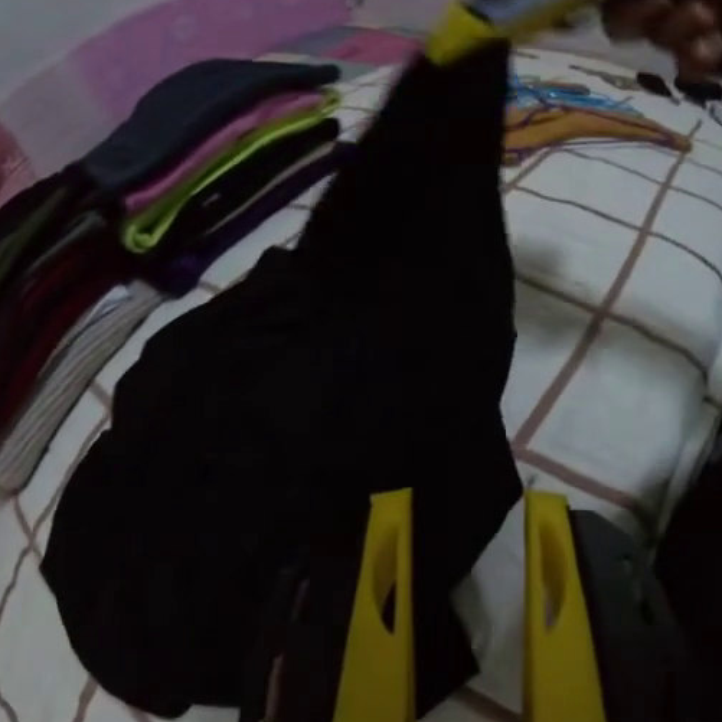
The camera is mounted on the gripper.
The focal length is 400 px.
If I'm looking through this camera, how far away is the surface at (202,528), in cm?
Looks like 27.6 cm.

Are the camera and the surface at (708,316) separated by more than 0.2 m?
yes

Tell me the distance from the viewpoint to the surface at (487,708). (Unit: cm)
18.2 cm, roughly.

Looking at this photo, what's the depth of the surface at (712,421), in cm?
Maybe 30.8 cm.

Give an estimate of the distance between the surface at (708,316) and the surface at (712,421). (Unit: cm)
Approximately 12.7 cm.

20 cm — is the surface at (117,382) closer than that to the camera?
no

